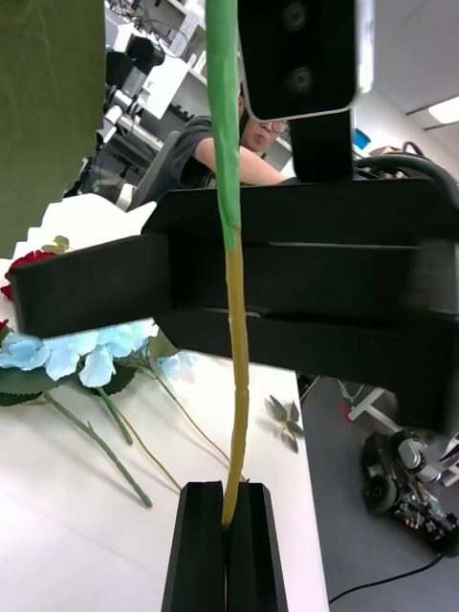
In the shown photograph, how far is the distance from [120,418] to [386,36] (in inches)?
201.22

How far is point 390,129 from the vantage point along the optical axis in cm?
497.5

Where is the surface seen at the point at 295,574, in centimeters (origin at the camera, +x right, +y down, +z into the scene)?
(8.4, 33.6, 46.4)

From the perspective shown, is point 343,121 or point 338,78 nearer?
point 338,78

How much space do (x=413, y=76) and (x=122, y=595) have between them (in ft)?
18.121

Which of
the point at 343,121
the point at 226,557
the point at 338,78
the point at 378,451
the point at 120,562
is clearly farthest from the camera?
the point at 378,451

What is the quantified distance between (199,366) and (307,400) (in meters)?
2.092

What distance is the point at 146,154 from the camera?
10.896 feet

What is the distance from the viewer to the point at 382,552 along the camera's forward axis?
1.817m

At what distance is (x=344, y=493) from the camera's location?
2005 mm

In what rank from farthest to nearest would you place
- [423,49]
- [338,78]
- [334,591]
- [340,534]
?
[423,49]
[340,534]
[334,591]
[338,78]

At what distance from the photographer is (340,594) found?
1467 millimetres

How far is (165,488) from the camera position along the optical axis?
449 millimetres

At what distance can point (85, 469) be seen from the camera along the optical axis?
40.3 cm

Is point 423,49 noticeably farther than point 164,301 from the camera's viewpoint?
Yes

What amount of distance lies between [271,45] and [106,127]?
6.741 ft

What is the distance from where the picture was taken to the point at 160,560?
1.233 feet

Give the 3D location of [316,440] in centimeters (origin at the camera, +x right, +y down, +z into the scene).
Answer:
(54.7, 82.0, 228.2)

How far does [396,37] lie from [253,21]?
513.6cm

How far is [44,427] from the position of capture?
413mm

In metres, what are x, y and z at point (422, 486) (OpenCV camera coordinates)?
(1.175, 1.088, 2.240)

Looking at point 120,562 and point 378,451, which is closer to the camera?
point 120,562

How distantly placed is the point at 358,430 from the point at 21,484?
2.725 metres
